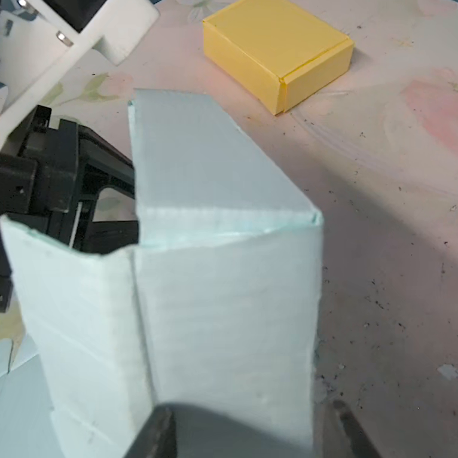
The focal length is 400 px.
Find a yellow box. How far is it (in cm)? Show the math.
Pixel: (278, 50)
Edges: (241, 83), (305, 10)
Size in pixels = √((305 − 241)² + (83 − 10)²) = 97 px
Physical size ≈ 11.4 cm
Distance from the camera = focal length × physical size ÷ size in pixels = 400 × 11.4 ÷ 97 = 47.0 cm
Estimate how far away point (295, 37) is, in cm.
46.1
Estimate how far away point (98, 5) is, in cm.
17.3
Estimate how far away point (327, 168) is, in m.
0.406
